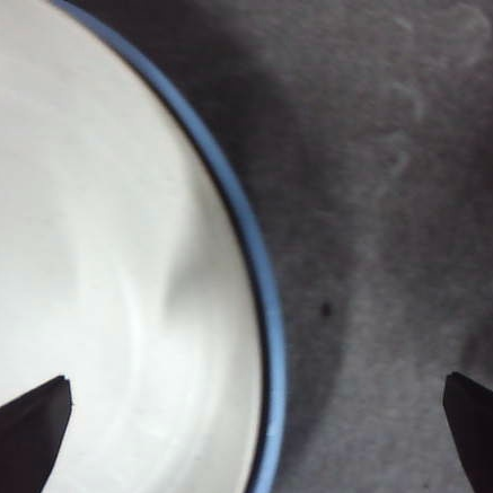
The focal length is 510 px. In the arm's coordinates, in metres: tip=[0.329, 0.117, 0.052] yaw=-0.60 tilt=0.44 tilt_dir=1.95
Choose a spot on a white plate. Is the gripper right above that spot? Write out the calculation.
White plate: pixel (63, 241)
Going straight down, the gripper lands at: (272, 380)
Gap right in the picture ≈ -0.070 m
Gap up in the picture ≈ 0.032 m
Picture right, in the arm's axes = (cos(yaw), sin(yaw)) = (cos(-0.60), sin(-0.60)) = (0.825, -0.565)
Picture up, in the arm's axes = (-sin(yaw), cos(yaw)) = (0.565, 0.825)
Move = gap right × picture right + gap up × picture up = -0.070 × (0.825, -0.565) + 0.032 × (0.565, 0.825) = (-0.040, 0.066) m
Target = tip + move = (0.329, 0.117) + (-0.040, 0.066) = (0.289, 0.183) m
Length of the move = √((-0.040)² + 0.066²) = 0.077 m
Lined up (within 0.02 m)? 0.077 ≥ 0.02, so no
